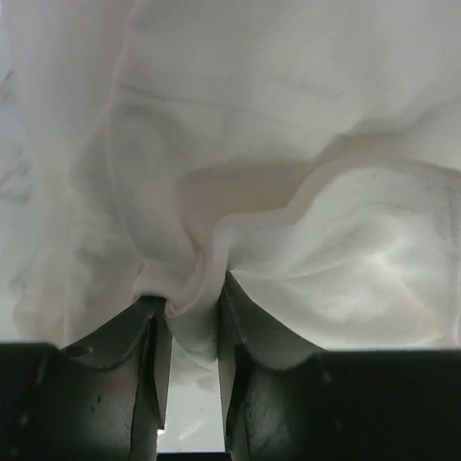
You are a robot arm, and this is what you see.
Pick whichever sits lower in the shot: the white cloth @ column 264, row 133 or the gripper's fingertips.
the gripper's fingertips

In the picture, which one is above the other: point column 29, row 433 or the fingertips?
the fingertips

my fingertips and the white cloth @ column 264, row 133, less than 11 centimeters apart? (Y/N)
Y

